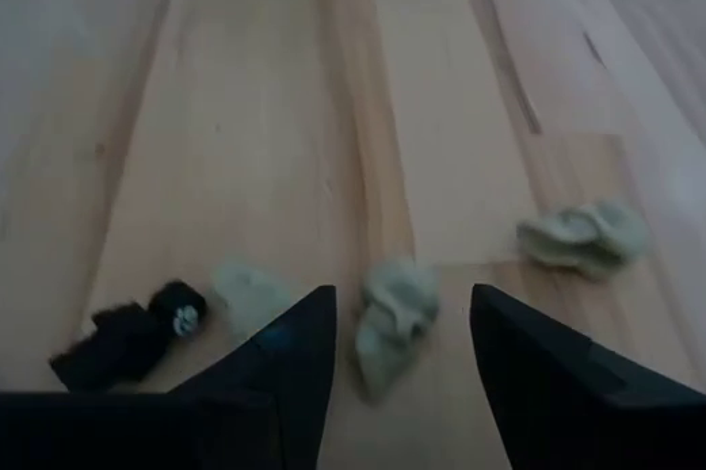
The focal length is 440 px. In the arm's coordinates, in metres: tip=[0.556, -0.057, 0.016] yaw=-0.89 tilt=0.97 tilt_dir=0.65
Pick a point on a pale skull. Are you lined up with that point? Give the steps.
Pale skull: at (392, 323)
Where the gripper would land if it went straight down: (397, 303)
Gap right in the picture ≈ -0.002 m
Gap up in the picture ≈ -0.006 m
Picture right, in the arm's axes = (cos(yaw), sin(yaw)) = (cos(-0.89), sin(-0.89)) = (0.629, -0.777)
Picture up, in the arm's axes = (-sin(yaw), cos(yaw)) = (0.777, 0.629)
Move = gap right × picture right + gap up × picture up = -0.002 × (0.629, -0.777) + (-0.006) × (0.777, 0.629) = (-0.006, -0.002) m
Goal = tip + move = (0.556, -0.057) + (-0.006, -0.002) = (0.550, -0.059) m
Length of the move = √((-0.006)² + (-0.002)²) = 0.006 m
Lined up (within 0.02 m)? 0.006 < 0.02, so yes
